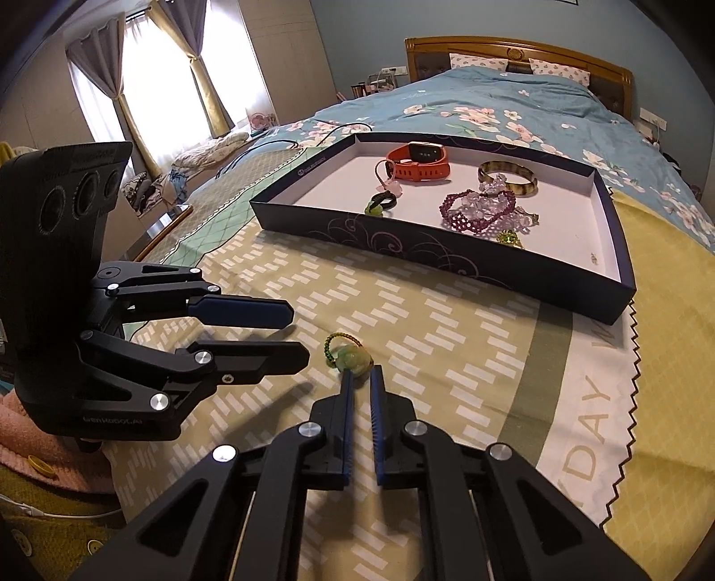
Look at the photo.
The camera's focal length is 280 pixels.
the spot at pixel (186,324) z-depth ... 18.7 cm
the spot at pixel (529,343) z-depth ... 12.3 cm
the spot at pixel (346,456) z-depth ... 7.3 cm
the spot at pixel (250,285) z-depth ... 19.6 cm
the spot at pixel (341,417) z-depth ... 8.7 cm
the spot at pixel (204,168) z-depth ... 167.5 cm
